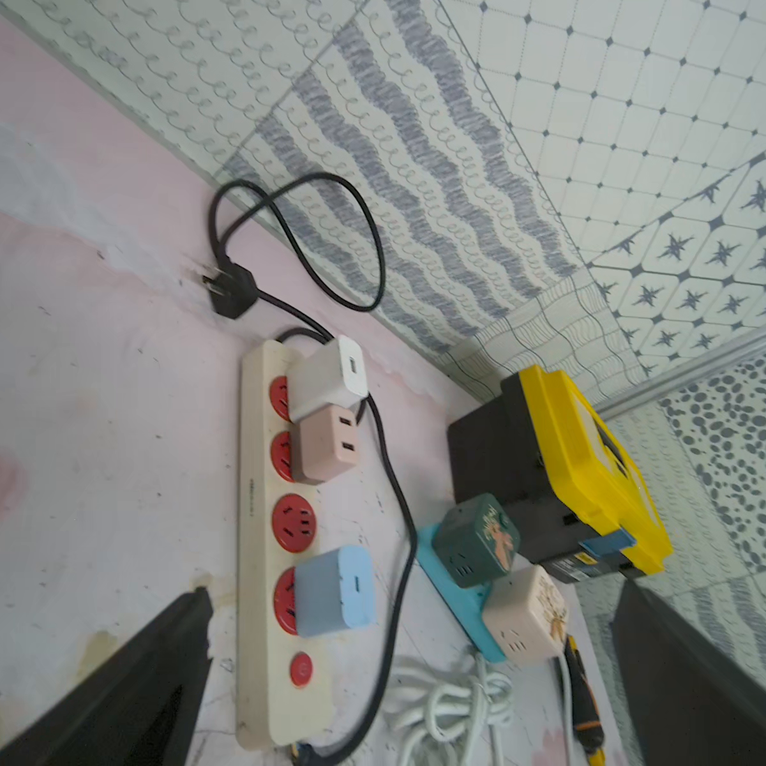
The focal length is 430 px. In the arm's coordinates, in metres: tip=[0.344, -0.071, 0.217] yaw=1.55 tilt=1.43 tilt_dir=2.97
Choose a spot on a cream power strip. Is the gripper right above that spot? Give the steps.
Cream power strip: pixel (285, 708)
Spot straight below the gripper: below the picture
Error right in the picture ≈ 0.090 m
Error up in the picture ≈ 0.035 m
Picture right, in the arm's axes = (cos(yaw), sin(yaw)) = (cos(1.55), sin(1.55)) = (0.021, 1.000)
Picture up, in the arm's axes = (-sin(yaw), cos(yaw)) = (-1.000, 0.021)
Move = error right · picture right + error up · picture up = 0.090 · (0.021, 1.000) + 0.035 · (-1.000, 0.021) = (-0.033, 0.091) m
New position = tip + move = (0.344, -0.071) + (-0.033, 0.091) = (0.311, 0.020) m
Length of the move = √((-0.033)² + 0.091²) = 0.097 m
Lined up (within 0.02 m)? 0.097 ≥ 0.02, so no
